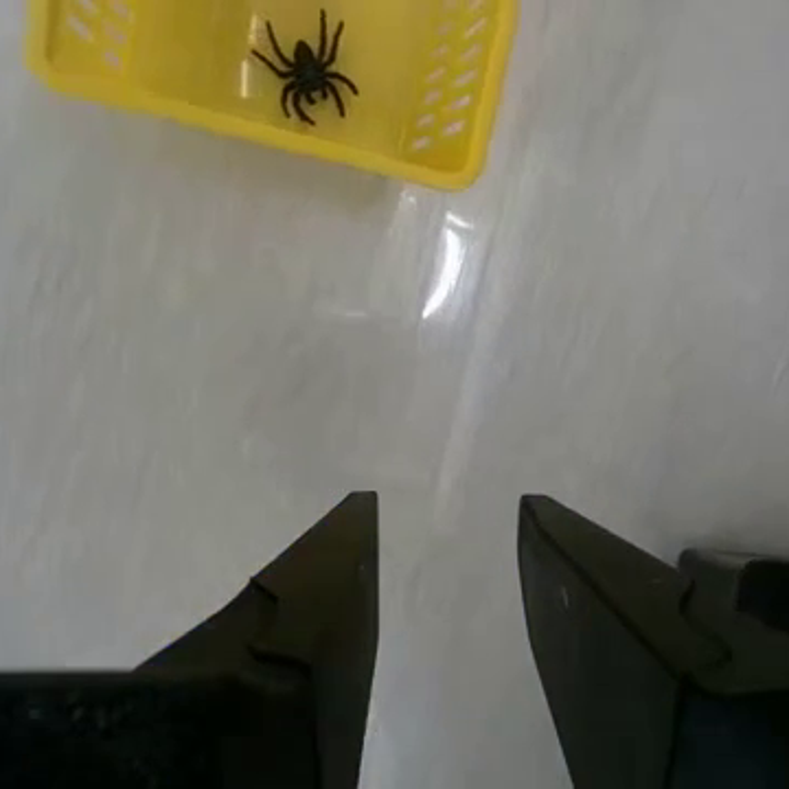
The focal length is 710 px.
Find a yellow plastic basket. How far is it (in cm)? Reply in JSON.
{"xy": [426, 136], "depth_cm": 21.7}
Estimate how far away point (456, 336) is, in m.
0.250
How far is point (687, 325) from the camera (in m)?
0.266
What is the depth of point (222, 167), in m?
0.227
